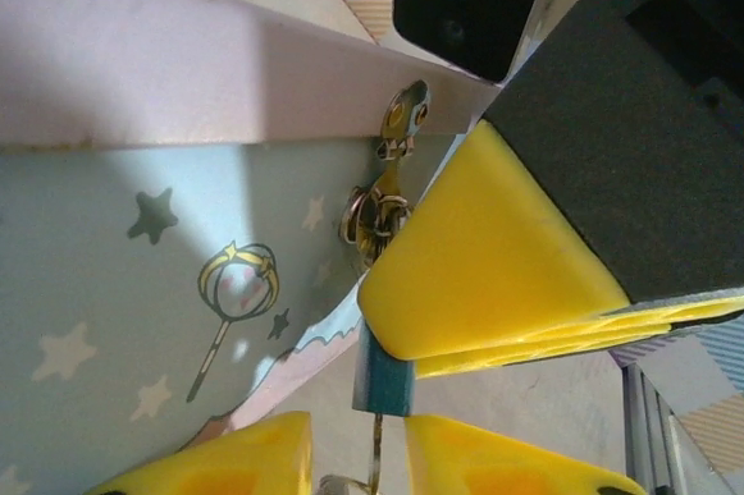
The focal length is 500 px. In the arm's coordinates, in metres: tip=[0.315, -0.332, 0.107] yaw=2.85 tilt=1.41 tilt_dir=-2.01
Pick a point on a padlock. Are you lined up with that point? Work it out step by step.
Padlock: pixel (386, 385)
Where the gripper would land if lowered vertically: (360, 438)
Error right in the picture ≈ -0.005 m, ignoring height (the point only appears right of the landing spot because of the viewpoint)
Error up in the picture ≈ 0.003 m
Picture right, in the arm's axes = (cos(yaw), sin(yaw)) = (cos(2.85), sin(2.85)) = (-0.958, 0.287)
Picture up, in the arm's axes = (-sin(yaw), cos(yaw)) = (-0.287, -0.958)
Move = error right * picture right + error up * picture up = -0.005 * (-0.958, 0.287) + 0.003 * (-0.287, -0.958) = (0.004, -0.004) m
Goal = tip + move = (0.315, -0.332) + (0.004, -0.004) = (0.319, -0.336) m
Distance to move = sqrt(0.004^2 + (-0.004)^2) = 0.006 m
Lined up (within 0.02 m)? 0.006 < 0.02, so yes
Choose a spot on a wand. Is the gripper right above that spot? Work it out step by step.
Wand: pixel (229, 305)
Where the gripper would land if lowered vertically: (360, 438)
Error right in the picture ≈ -0.036 m
Error up in the picture ≈ 0.003 m
Picture right, in the arm's axes = (cos(yaw), sin(yaw)) = (cos(2.85), sin(2.85)) = (-0.958, 0.287)
Picture up, in the arm's axes = (-sin(yaw), cos(yaw)) = (-0.287, -0.958)
Move = error right * picture right + error up * picture up = -0.036 * (-0.958, 0.287) + 0.003 * (-0.287, -0.958) = (0.034, -0.013) m
Goal = tip + move = (0.315, -0.332) + (0.034, -0.013) = (0.349, -0.345) m
Distance to move = sqrt(0.034^2 + (-0.013)^2) = 0.036 m
Lined up (within 0.02 m)? 0.036 >= 0.02, so no
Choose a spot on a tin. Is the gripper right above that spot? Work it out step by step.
Tin: pixel (108, 298)
Where the gripper would land if lowered vertically: (360, 438)
Error right in the picture ≈ -0.052 m
Error up in the picture ≈ -0.010 m, ignoring height (the point only appears above the landing spot because of the viewpoint)
Picture right, in the arm's axes = (cos(yaw), sin(yaw)) = (cos(2.85), sin(2.85)) = (-0.958, 0.287)
Picture up, in the arm's axes = (-sin(yaw), cos(yaw)) = (-0.287, -0.958)
Move = error right * picture right + error up * picture up = -0.052 * (-0.958, 0.287) + (-0.010) * (-0.287, -0.958) = (0.053, -0.005) m
Goal = tip + move = (0.315, -0.332) + (0.053, -0.005) = (0.368, -0.337) m
Distance to move = sqrt(0.053^2 + (-0.005)^2) = 0.053 m
Lined up (within 0.02 m)? 0.053 >= 0.02, so no
